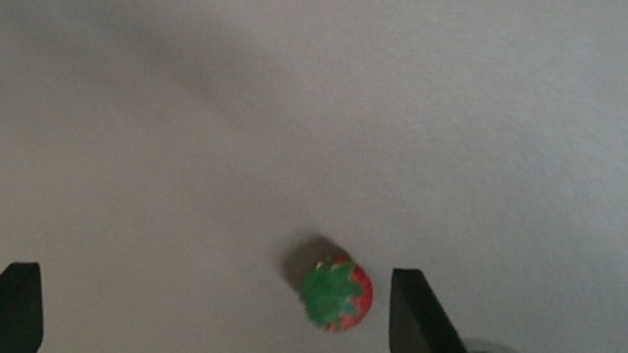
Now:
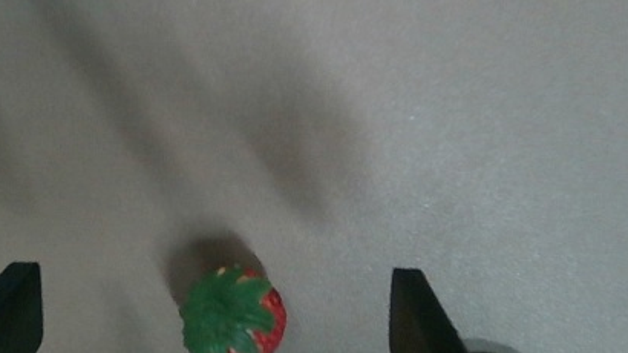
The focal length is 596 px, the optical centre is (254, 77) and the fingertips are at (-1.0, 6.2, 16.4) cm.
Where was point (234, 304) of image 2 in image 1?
[333, 285]
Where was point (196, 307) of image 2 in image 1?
[310, 292]
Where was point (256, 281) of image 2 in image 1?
[344, 265]
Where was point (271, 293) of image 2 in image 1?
[356, 270]
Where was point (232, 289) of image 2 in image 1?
[328, 275]
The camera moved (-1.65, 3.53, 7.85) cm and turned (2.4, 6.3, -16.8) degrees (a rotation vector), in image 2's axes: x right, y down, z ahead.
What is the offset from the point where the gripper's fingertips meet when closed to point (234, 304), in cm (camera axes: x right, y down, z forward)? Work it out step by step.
In image 1: (333, 285)
Lens distortion: small
Corrected for the turn = (333, 285) rotated by (-2.4, -6.3, 16.8) degrees = (201, 317)
Shift in x = 201 - 234 = -33 px
Pixels from centre = 201 - 254 = -53 px
Depth = (focal length * move right - pixels from centre * move ahead) / shift = (596 * (-1.65) - (-53) * 7.85) / (-33) = (-983.4 - (-416.05)) / (-33) = -567.35 / (-33) = 17.2 cm
Right of the camera = (x - centre x) * depth / focal length = (234 - 254) * 17.2 / 596 = -0.6 cm
Down from the camera = (y - centre y) * depth / focal length = (304 - 77) * 17.2 / 596 = 6.6 cm
From the fingertips = (right, down, depth) - fingertips = (-0.6, 6.6, 17.2) - (-1.0, 6.2, 16.4) = (0.4, 0.4, 0.8) cm
Is that point where the fingertips would close? maybe
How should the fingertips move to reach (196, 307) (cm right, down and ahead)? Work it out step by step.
In image 1: (310, 292)
Lens distortion: small
Corrected for the turn = (310, 292) rotated by (-2.4, -6.3, 16.8) degrees = (176, 318)
Shift in x = 176 - 196 = -20 px
Pixels from centre = 176 - 254 = -78 px
Depth = (focal length * move right - pixels from centre * move ahead) / shift = (596 * (-1.65) - (-78) * 7.85) / (-20) = (-983.4 - (-612.3)) / (-20) = -371.1 / (-20) = 18.6 cm
Right of the camera = (x - centre x) * depth / focal length = (196 - 254) * 18.6 / 596 = -1.8 cm
Down from the camera = (y - centre y) * depth / focal length = (307 - 77) * 18.6 / 596 = 7.2 cm
From the fingertips = (right, down, depth) - fingertips = (-1.8, 7.2, 18.6) - (-1.0, 6.2, 16.4) = (-0.8, 1.0, 2.2) cm
Is that point where the fingertips would close? no
